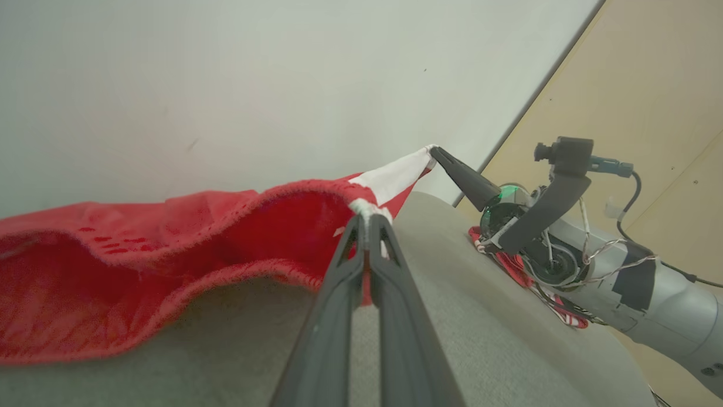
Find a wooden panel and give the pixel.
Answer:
[661, 81]

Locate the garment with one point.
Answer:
(133, 270)

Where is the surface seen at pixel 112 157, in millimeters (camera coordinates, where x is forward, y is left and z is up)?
(256, 231, 43)

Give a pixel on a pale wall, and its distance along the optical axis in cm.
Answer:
(220, 81), 29.0 cm

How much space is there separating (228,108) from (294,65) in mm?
93

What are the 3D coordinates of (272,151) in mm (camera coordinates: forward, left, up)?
(386, 120, 71)

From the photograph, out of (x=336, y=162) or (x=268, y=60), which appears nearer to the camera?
(x=268, y=60)

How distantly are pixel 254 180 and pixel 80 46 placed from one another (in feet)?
0.709

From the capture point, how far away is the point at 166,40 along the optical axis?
9.41 inches

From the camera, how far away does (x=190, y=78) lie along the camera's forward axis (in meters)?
0.269

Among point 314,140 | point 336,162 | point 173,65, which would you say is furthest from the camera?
point 336,162

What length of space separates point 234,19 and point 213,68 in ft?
0.162

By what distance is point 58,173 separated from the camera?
0.232 m

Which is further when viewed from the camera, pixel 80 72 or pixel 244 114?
pixel 244 114

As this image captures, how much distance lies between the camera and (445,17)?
48.5 centimetres

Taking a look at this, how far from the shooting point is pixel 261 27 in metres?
0.290

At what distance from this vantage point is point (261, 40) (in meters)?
0.296

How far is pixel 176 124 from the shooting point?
281 mm

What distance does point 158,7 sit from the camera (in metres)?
0.223

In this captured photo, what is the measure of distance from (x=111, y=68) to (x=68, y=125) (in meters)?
0.059
